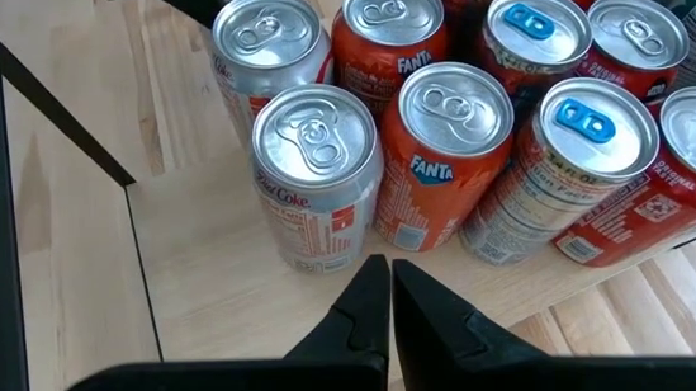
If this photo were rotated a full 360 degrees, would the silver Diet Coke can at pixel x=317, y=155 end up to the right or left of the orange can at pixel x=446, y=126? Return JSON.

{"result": "left"}

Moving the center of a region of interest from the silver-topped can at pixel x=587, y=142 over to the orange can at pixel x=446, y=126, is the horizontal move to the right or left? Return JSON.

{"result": "left"}

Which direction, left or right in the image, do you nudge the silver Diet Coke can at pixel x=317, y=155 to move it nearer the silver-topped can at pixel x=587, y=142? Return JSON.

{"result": "right"}

